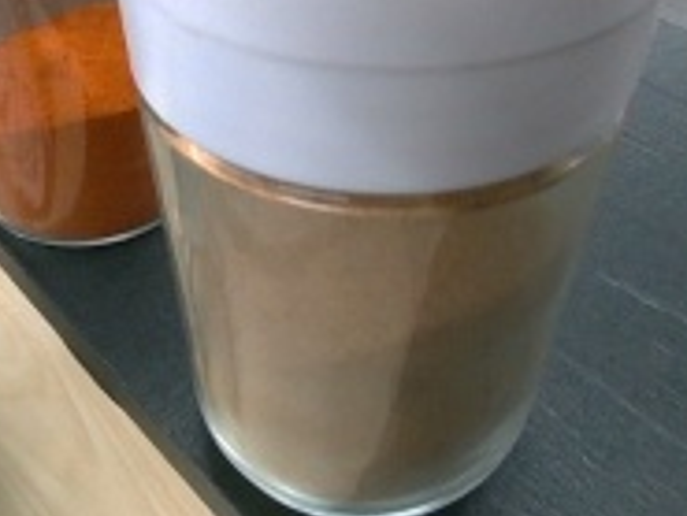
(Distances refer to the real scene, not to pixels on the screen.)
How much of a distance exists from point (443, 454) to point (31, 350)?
0.331 metres

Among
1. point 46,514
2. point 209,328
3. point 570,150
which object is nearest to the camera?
point 570,150

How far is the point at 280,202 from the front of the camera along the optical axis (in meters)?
0.097

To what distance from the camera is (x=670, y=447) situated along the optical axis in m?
0.163

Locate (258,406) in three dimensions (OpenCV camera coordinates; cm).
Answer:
(-1.4, 2.3, 12.8)

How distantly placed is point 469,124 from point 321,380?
0.151 ft

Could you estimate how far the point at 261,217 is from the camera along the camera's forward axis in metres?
0.100

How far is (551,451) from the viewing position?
0.529 feet

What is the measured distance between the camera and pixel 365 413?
122 mm

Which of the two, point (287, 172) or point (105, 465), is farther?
point (105, 465)

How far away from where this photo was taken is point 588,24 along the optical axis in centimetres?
8.9

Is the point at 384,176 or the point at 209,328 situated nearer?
the point at 384,176

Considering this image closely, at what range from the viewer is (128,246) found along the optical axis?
0.629 feet

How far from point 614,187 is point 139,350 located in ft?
0.430

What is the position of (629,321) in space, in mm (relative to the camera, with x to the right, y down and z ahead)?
(63, 14, 185)

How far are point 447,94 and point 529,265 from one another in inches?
1.35

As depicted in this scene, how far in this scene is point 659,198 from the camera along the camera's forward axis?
0.707ft

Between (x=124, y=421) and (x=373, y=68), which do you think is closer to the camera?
(x=373, y=68)

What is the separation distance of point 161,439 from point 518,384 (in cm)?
7.1

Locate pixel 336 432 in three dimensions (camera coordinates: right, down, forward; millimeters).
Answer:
(-1, 27, 125)

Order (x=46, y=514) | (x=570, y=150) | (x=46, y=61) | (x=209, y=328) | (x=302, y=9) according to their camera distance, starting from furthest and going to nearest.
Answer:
(x=46, y=514), (x=46, y=61), (x=209, y=328), (x=570, y=150), (x=302, y=9)

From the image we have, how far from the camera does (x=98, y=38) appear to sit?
0.515 ft

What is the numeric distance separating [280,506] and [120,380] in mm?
43
